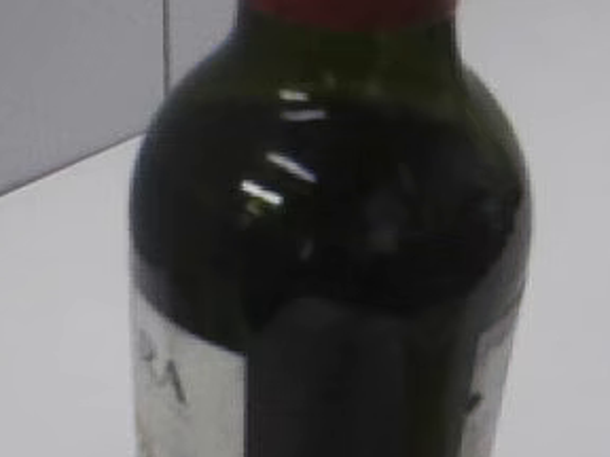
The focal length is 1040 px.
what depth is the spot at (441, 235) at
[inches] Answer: 5.3 inches.
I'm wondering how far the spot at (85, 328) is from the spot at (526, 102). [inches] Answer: 11.5 inches.
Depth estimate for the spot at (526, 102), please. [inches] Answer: 22.0 inches.
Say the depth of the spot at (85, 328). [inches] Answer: 14.4 inches.
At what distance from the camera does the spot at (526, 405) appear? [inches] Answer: 13.5 inches.
